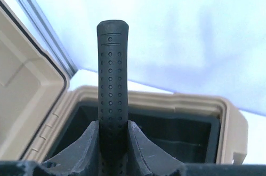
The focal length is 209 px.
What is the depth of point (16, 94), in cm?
30.1
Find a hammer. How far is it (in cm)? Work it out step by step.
Location: (113, 80)
Edges: (98, 116), (127, 116)
Apparent span = 127 − 98 = 29 px
True span ≈ 1.9 cm
Distance from the camera = focal length × true span / apparent span = 209 × 1.9 / 29 = 13.7 cm
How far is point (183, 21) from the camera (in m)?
0.328
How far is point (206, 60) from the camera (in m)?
0.363
